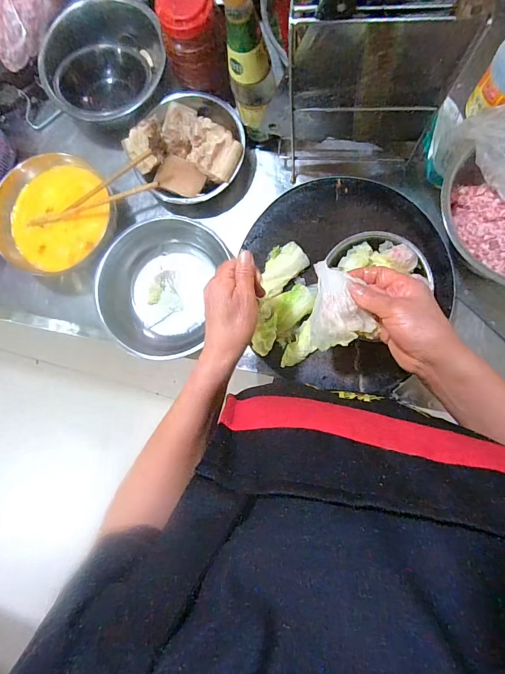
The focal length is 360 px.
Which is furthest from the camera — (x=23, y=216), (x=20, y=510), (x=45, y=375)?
(x=20, y=510)

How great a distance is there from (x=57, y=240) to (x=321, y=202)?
42.2 cm

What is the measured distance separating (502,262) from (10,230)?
0.741 m

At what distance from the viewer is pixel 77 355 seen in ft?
4.912

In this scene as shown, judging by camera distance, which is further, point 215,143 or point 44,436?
point 44,436

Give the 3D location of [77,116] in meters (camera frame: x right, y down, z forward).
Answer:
(-0.286, -0.361, 0.587)

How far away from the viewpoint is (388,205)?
0.534 m

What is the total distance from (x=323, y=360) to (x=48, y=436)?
1.500 m

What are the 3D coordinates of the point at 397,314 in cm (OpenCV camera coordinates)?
(14.0, -2.2, 34.2)

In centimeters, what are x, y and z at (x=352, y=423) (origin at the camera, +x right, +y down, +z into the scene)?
(7.1, 6.0, 25.4)

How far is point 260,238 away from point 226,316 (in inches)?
8.79

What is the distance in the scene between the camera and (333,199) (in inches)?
21.28

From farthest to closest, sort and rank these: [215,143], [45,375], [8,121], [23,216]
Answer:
[45,375] → [8,121] → [23,216] → [215,143]

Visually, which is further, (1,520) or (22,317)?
(1,520)

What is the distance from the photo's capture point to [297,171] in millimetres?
595

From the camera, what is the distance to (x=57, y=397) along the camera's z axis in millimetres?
1556

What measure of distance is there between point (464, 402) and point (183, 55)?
59.1 centimetres

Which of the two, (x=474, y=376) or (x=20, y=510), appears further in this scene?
(x=20, y=510)

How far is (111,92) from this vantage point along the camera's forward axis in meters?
0.606

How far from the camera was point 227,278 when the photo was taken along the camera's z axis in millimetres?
390

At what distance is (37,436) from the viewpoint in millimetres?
1586

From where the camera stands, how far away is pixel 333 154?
23.18 inches

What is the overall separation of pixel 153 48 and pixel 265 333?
52.7cm
